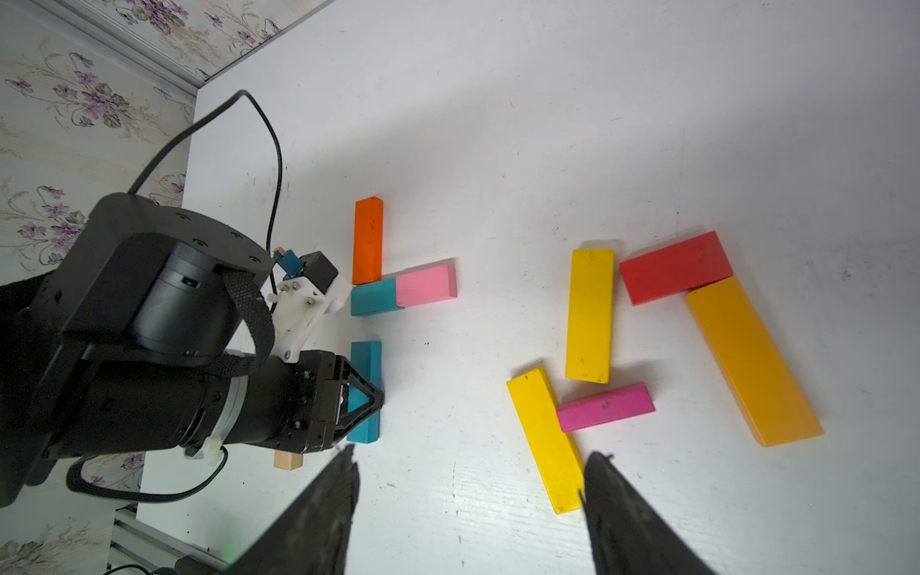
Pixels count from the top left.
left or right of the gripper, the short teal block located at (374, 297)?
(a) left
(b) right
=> a
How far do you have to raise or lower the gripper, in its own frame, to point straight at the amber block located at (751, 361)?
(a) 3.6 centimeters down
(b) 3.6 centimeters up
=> a
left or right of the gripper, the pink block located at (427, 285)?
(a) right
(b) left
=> b
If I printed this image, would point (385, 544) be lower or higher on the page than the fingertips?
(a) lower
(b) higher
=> a
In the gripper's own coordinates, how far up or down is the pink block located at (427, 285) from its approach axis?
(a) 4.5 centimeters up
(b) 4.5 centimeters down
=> b
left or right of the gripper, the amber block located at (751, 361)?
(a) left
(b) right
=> b
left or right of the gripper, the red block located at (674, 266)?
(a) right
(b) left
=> a
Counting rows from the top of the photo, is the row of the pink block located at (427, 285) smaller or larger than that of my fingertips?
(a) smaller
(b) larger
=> a
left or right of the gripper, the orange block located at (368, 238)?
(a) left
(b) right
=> a
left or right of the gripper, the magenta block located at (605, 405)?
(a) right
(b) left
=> a
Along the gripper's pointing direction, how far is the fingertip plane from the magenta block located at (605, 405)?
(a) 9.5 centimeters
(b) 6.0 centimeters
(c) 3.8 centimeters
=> a
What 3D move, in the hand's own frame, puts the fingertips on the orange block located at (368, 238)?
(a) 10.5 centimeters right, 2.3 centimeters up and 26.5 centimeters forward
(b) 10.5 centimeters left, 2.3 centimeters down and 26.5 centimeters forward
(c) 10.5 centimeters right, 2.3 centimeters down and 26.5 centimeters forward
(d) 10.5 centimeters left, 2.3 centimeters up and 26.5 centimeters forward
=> b
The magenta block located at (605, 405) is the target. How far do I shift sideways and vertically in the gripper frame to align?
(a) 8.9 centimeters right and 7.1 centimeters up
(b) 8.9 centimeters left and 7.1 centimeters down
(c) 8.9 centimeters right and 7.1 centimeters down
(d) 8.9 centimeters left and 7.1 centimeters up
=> c
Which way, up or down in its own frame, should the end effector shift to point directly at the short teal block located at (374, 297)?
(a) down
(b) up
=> a
